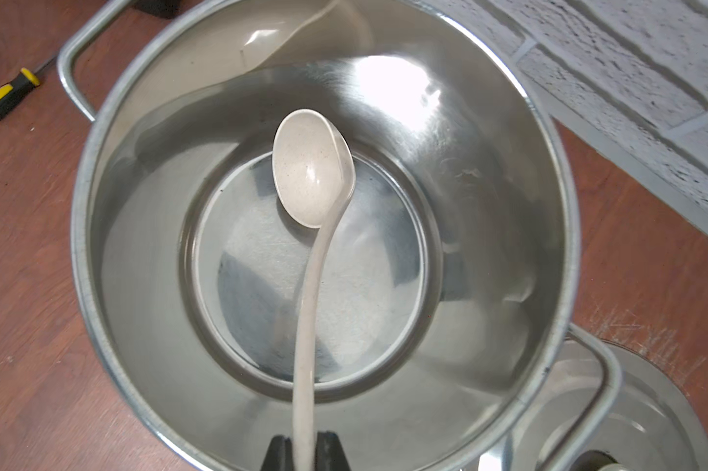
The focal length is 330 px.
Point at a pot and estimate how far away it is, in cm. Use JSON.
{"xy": [449, 280], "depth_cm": 29.9}
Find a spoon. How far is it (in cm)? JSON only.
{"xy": [313, 162], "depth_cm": 25.7}
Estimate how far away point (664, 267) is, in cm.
35.6
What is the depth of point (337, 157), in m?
0.243
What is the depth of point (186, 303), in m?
0.310
